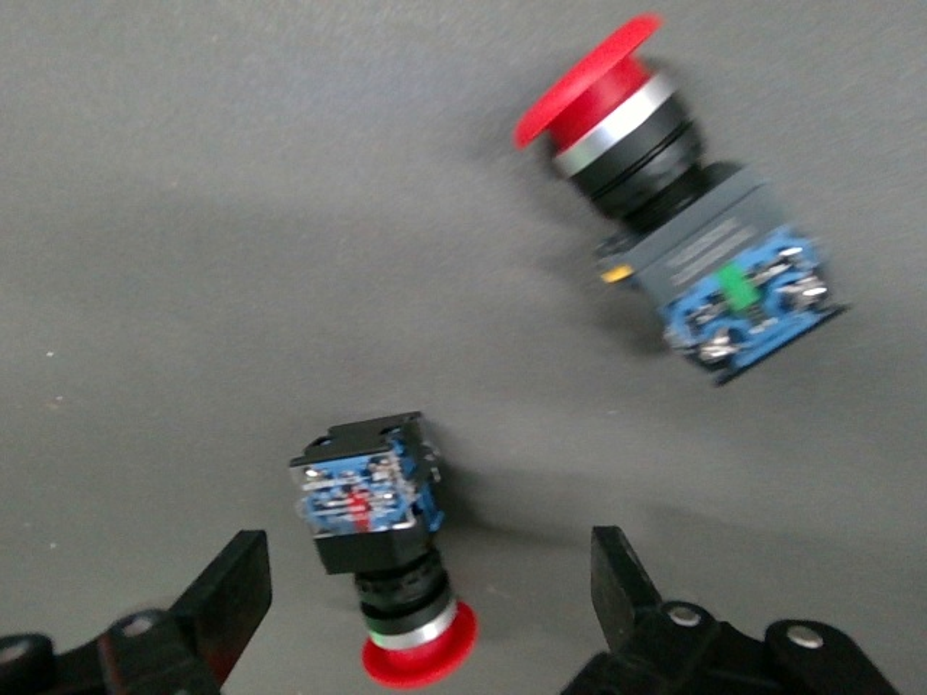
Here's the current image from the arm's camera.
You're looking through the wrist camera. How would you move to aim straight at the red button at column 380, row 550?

0.015 metres left, then 0.005 metres up

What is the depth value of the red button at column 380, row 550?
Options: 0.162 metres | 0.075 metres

0.162 metres

